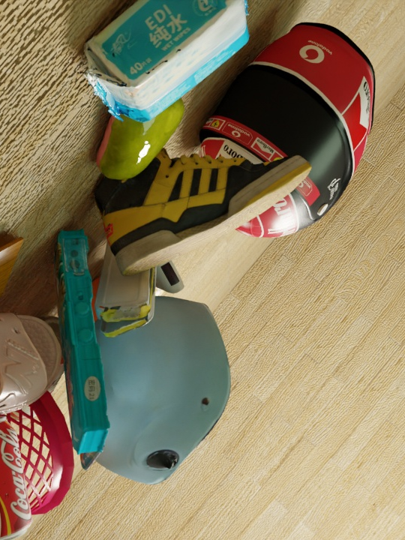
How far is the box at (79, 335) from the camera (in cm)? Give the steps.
Opposite edges: (68, 230), (93, 462)
Actual span across the view ≈ 26.1 cm
Span in pixels = sqrt((93 - 68)^2 + (462 - 230)^2) = 233 px
Focal length ≈ 690 px
Distance = focal length * actual span / span in pixels = 690 * 26.1 / 233 = 77.3 cm
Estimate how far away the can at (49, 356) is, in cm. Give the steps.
Opposite edges: (19, 314), (49, 395)
Actual span across the view ≈ 11.7 cm
Span in pixels = sqrt((49 - 19)^2 + (395 - 314)^2) = 86 px
Distance = focal length * actual span / span in pixels = 690 * 11.7 / 86 = 93.9 cm
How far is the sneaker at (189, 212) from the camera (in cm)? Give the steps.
Opposite edges: (107, 244), (306, 160)
Actual span across the view ≈ 24.0 cm
Span in pixels = sqrt((306 - 107)^2 + (244 - 160)^2) = 216 px
Distance = focal length * actual span / span in pixels = 690 * 24.0 / 216 = 76.7 cm
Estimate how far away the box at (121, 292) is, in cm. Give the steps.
Opposite edges: (108, 247), (108, 337)
Actual span across the view ≈ 10.6 cm
Span in pixels = 337 - 247 = 90 px
Distance = focal length * actual span / span in pixels = 690 * 10.6 / 90 = 81.3 cm
